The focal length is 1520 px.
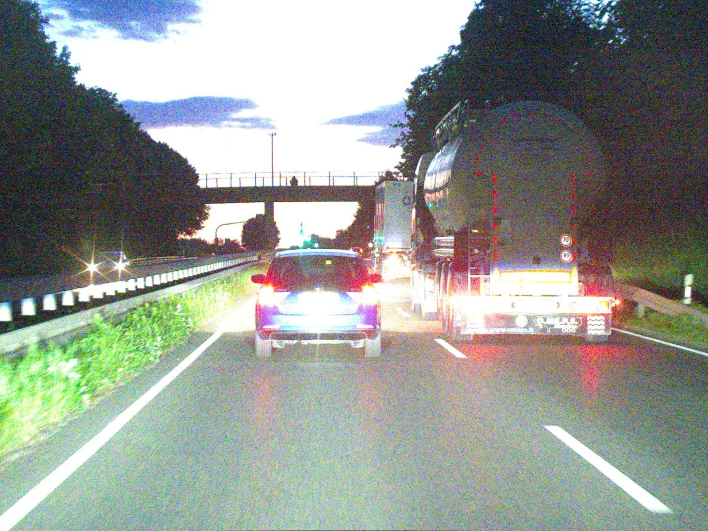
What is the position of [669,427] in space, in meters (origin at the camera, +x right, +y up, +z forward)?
(2.66, -1.36, 12.83)

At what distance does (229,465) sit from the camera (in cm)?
1042

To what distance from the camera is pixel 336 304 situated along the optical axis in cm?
1872

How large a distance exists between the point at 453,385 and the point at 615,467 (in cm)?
601

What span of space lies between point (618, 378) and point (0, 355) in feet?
25.3

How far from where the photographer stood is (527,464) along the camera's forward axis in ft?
34.5

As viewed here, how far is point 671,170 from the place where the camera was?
76827mm

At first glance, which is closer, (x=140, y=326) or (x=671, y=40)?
(x=140, y=326)

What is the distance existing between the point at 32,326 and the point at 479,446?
21.6 ft

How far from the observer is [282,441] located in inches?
459

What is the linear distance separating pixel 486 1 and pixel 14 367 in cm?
5822

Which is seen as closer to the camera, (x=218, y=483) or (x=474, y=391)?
(x=218, y=483)

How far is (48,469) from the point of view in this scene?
1020cm

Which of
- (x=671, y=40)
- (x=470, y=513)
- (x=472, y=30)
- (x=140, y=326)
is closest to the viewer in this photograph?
(x=470, y=513)

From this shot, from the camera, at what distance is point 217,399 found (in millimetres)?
14915

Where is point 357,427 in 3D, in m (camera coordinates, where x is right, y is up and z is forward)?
(0.03, -1.34, 12.63)

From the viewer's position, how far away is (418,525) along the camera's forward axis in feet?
26.9

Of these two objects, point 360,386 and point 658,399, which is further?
point 360,386

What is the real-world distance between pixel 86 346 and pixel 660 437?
20.8 ft

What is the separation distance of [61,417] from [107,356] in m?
3.58

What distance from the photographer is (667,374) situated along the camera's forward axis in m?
18.1

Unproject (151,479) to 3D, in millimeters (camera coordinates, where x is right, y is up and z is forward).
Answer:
(-1302, -1364, 9737)

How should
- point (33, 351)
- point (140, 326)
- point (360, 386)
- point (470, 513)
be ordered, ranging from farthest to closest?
point (140, 326) > point (360, 386) > point (33, 351) > point (470, 513)
